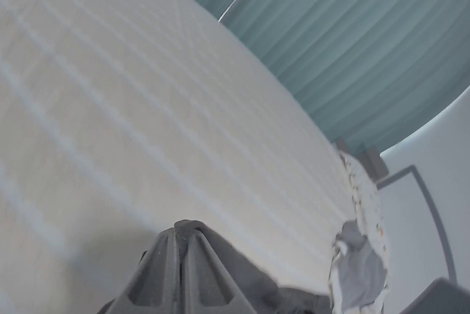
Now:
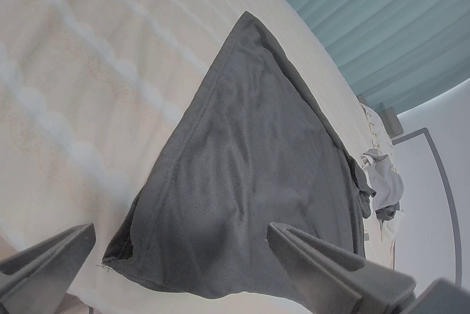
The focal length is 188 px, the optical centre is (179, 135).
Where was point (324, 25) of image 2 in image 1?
[296, 66]
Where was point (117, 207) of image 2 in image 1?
out of view
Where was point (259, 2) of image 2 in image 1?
[186, 68]
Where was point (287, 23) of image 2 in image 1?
[234, 84]
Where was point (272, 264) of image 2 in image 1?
out of view
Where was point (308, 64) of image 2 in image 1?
[256, 145]
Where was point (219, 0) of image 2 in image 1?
[76, 101]
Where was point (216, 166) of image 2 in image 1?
out of view
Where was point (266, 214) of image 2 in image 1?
out of view
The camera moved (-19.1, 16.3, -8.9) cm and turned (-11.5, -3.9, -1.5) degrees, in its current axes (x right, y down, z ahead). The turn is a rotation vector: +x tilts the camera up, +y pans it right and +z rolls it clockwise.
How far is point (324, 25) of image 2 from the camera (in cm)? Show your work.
Match in image 1: (296, 66)
Lens distortion: too large to triangulate
Depth by eye ≈ 107.9 cm
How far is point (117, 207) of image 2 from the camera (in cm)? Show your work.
Match in image 1: out of view, so can't triangulate
Depth by eye ≈ 11.4 cm
